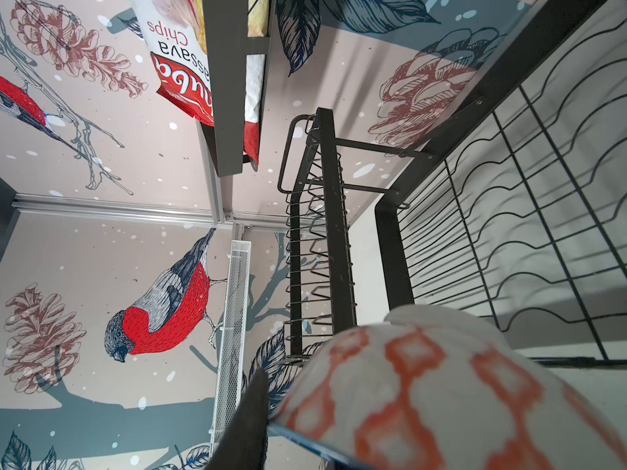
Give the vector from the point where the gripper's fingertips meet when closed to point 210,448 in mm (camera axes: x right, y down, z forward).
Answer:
(-241, 427, 526)

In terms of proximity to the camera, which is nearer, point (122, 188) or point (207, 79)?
point (207, 79)

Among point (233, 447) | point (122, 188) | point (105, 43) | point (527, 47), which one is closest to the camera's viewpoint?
point (233, 447)

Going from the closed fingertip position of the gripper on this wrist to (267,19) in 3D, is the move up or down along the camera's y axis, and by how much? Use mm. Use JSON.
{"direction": "up", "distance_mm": 221}

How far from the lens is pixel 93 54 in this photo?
38.9 centimetres

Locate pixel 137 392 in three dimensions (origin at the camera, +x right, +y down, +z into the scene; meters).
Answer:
(-0.428, 0.357, 0.621)

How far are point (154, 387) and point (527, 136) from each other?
2.770 feet

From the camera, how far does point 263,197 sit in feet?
2.479

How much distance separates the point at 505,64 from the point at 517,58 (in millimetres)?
10

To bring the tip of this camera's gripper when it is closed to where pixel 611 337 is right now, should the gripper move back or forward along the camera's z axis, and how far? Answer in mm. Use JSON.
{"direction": "forward", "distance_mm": 140}

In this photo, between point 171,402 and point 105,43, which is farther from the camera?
point 171,402

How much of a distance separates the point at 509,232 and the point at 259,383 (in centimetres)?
34.5

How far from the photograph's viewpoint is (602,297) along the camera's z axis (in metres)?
0.242

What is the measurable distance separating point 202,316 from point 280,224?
341 mm

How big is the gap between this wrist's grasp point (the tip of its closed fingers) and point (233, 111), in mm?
276

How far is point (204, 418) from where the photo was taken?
2.098 ft

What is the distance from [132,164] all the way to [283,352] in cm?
59.8

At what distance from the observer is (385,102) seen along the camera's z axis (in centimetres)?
49.2

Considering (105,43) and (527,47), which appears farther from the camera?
(105,43)

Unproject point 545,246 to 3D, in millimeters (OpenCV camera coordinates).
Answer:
(238, 11, 285)

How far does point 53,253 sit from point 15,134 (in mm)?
299

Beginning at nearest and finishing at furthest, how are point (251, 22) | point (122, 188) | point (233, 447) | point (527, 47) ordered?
point (233, 447) < point (251, 22) < point (527, 47) < point (122, 188)

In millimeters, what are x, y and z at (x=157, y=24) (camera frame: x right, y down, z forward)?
(-160, -203, 259)

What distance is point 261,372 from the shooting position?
0.091 meters

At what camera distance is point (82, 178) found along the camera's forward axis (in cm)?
63.7

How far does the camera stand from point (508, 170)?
32.6 centimetres

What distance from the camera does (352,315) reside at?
0.726 ft
